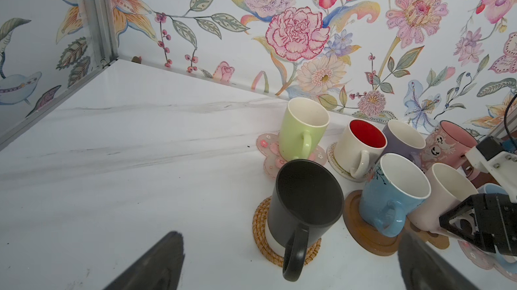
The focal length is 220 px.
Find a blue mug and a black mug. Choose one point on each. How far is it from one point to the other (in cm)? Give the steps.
Blue mug: at (396, 190), depth ≈ 31.5 cm
Black mug: at (321, 201), depth ≈ 30.6 cm
Difference across the image ≈ 10.8 cm
Depth difference = 31.5 − 30.6 = 0.9 cm
Distance = √(difference across the image² + depth difference²) = √(10.8² + 0.9²) = 10.8 cm
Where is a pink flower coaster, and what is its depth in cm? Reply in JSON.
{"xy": [268, 139], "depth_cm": 47.4}
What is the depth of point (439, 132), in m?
0.500
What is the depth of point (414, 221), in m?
0.414
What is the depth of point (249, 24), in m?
0.549
